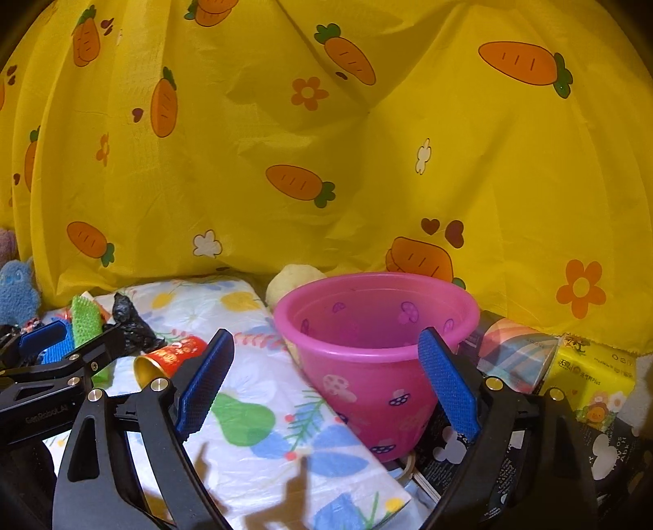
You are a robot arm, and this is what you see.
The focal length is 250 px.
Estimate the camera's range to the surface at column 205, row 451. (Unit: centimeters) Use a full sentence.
The surface at column 205, row 451 appears at a camera distance of 16.5 centimetres.
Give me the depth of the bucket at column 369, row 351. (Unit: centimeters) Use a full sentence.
The range from the camera to the bucket at column 369, row 351 is 18.7 centimetres.
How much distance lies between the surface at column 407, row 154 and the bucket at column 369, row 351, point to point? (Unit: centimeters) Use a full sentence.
The segment joining the surface at column 407, row 154 and the bucket at column 369, row 351 has a length of 42.3 centimetres.
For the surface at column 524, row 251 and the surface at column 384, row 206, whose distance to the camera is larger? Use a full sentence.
Looking at the surface at column 524, row 251 and the surface at column 384, row 206, the one further back is the surface at column 384, row 206.
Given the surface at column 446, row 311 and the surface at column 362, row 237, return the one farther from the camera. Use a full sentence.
Between the surface at column 446, row 311 and the surface at column 362, row 237, the object deeper in the scene is the surface at column 362, row 237.
